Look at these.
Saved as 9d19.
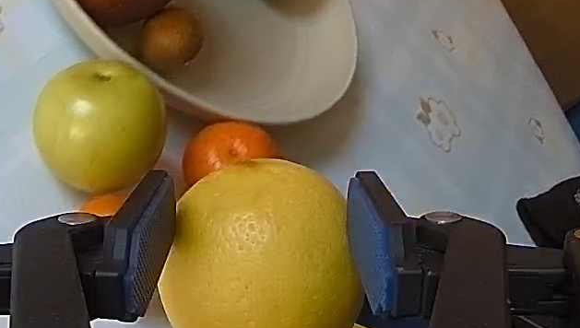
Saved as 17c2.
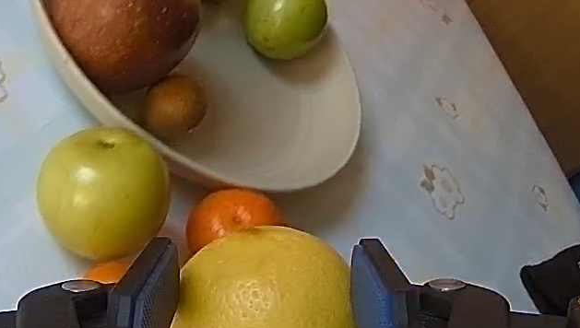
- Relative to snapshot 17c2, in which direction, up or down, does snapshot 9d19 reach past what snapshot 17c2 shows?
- down
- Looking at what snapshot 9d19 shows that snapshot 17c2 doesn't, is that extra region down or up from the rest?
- down
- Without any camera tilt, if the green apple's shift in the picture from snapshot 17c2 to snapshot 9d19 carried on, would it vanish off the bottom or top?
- top
